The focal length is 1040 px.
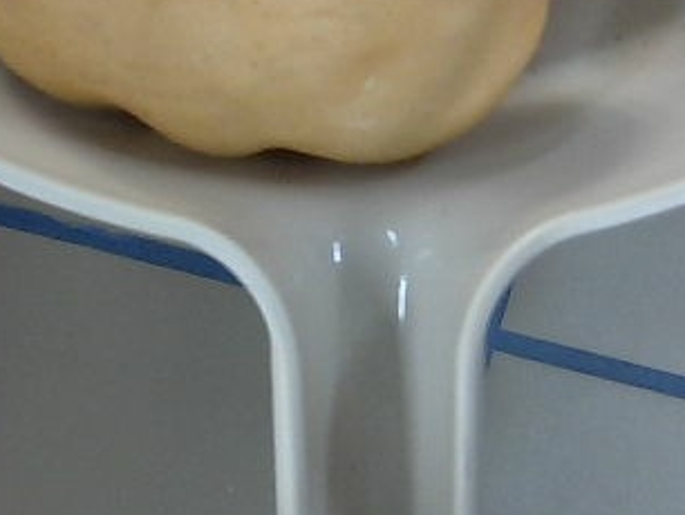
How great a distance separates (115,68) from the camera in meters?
0.20

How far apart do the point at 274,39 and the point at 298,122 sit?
0.67 inches

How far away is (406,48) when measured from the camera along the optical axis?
0.650 ft

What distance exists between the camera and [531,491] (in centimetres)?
46.3

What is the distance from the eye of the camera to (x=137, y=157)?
19.3 cm

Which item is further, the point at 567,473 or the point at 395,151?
the point at 567,473

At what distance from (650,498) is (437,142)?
1.029ft

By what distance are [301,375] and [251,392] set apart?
28.6 centimetres

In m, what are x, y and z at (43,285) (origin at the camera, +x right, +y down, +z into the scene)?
(-0.123, 0.012, 0.426)

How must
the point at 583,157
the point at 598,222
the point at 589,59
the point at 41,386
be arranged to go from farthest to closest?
the point at 41,386, the point at 589,59, the point at 583,157, the point at 598,222

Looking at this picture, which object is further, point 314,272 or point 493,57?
point 493,57

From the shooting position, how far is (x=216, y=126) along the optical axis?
0.664 ft

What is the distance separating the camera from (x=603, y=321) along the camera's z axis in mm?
453

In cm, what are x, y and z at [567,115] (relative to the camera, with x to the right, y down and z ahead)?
(4.6, -2.9, 21.5)

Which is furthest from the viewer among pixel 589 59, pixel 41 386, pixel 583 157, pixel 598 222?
pixel 41 386

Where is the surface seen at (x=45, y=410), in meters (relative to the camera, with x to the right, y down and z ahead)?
(-0.125, 0.065, 0.437)

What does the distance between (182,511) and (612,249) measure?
8.47 inches

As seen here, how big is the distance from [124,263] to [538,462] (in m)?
0.20

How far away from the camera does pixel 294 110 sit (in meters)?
0.20

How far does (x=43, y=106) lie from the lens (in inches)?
7.95

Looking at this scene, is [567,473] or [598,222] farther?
[567,473]

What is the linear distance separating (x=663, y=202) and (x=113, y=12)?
4.19 inches

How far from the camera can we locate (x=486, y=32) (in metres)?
0.20
